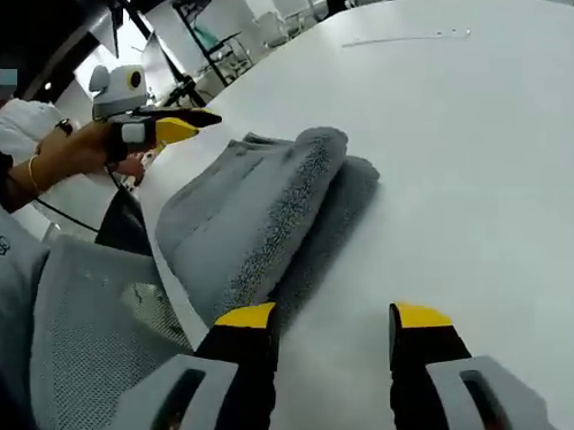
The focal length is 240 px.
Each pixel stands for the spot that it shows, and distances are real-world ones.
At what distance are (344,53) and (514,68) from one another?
34.4 centimetres

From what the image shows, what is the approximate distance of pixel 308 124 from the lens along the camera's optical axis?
0.987 feet

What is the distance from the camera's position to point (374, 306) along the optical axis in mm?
138

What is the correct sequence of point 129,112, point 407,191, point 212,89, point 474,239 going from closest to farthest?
point 474,239 < point 407,191 < point 129,112 < point 212,89

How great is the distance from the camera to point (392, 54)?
31.5cm

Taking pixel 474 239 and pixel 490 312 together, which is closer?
pixel 490 312

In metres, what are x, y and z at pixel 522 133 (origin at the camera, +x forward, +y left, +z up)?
(0.126, -0.199, 0.067)

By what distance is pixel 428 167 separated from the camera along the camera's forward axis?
0.170 metres

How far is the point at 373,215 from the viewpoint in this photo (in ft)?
0.576

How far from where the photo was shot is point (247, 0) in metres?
3.270

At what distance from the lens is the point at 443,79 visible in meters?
0.216

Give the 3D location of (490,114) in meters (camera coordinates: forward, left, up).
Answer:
(0.156, -0.189, 0.094)

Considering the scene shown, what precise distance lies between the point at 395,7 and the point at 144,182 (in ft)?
3.296

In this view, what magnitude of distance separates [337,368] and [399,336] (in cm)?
7.9

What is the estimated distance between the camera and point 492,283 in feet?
0.330

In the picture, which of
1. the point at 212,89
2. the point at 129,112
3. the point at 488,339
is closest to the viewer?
the point at 488,339

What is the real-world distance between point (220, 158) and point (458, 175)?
0.827 feet

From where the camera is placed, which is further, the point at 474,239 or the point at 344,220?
the point at 344,220

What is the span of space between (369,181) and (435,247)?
0.073 m

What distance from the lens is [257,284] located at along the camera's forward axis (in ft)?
0.459

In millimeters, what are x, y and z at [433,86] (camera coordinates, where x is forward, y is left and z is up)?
(219, -166, 150)

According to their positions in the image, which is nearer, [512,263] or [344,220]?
[512,263]

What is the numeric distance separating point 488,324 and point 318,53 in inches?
24.47
